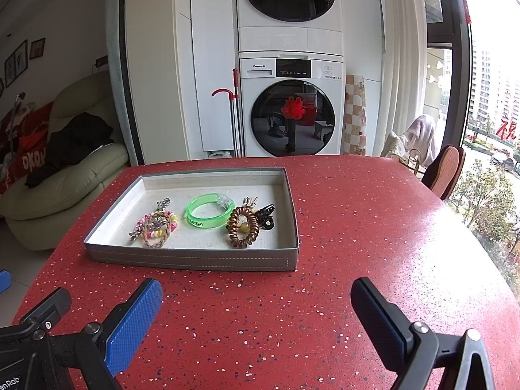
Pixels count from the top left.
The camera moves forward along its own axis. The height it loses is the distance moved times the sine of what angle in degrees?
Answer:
31 degrees
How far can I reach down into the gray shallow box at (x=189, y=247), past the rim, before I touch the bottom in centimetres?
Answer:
3.1 centimeters
